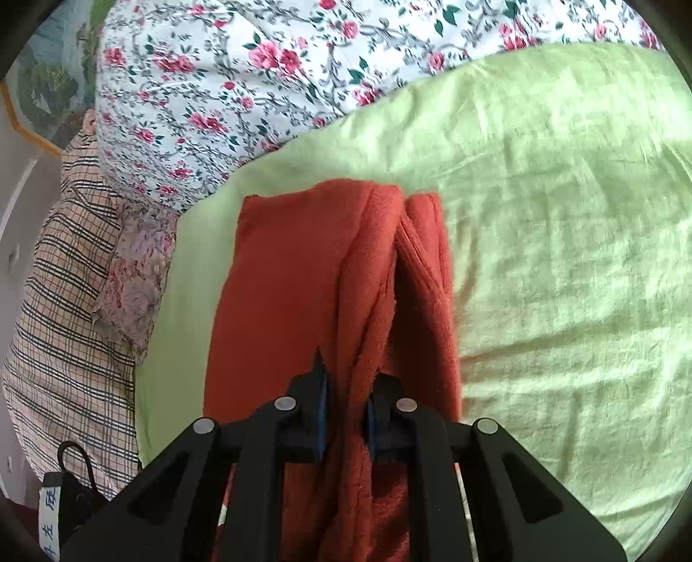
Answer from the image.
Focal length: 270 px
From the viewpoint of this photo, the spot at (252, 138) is 277 millimeters away.
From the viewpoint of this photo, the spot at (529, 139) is 108 millimeters away.
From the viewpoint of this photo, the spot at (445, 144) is 148 millimeters away.
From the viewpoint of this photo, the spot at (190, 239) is 451 millimeters away.
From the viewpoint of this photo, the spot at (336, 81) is 181 millimeters away.
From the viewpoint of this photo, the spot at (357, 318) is 89 millimeters away.
